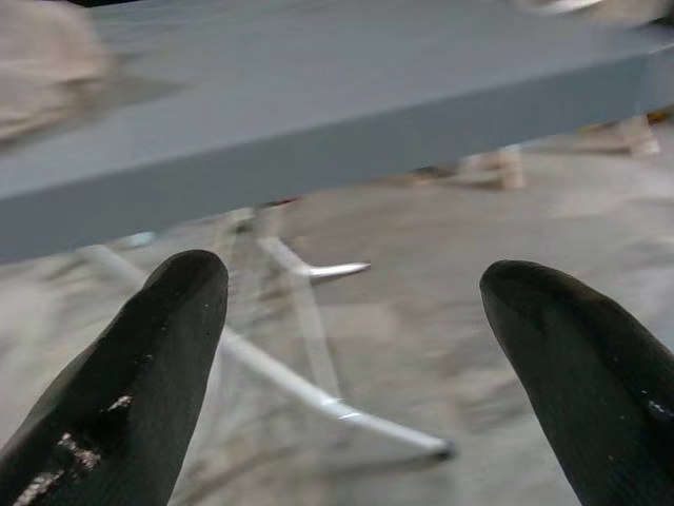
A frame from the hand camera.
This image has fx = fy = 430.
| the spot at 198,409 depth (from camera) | 9 cm |
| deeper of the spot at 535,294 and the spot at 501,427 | the spot at 501,427 |
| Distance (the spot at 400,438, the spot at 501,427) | 19 cm |
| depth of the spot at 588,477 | 7 cm |
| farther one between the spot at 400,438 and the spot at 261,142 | the spot at 400,438 |
